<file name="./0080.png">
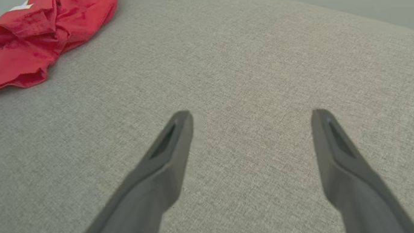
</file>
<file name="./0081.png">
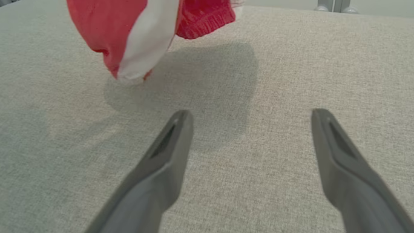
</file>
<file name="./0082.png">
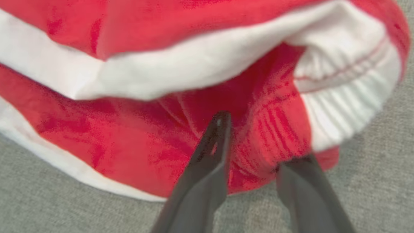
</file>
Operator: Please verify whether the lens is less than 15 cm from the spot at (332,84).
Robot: Yep.
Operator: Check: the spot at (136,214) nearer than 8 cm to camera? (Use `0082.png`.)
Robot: Nope.
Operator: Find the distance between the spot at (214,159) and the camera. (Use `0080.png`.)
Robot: 22.5 cm.
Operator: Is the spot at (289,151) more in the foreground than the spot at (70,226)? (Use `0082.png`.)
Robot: Yep.
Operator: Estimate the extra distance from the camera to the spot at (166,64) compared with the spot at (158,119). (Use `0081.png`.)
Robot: 5.7 cm.
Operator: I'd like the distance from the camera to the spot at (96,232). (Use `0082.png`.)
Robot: 13.8 cm.
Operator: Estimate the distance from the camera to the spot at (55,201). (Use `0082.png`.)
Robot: 14.9 cm.
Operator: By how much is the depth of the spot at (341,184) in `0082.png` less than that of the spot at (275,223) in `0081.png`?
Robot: 8.0 cm.
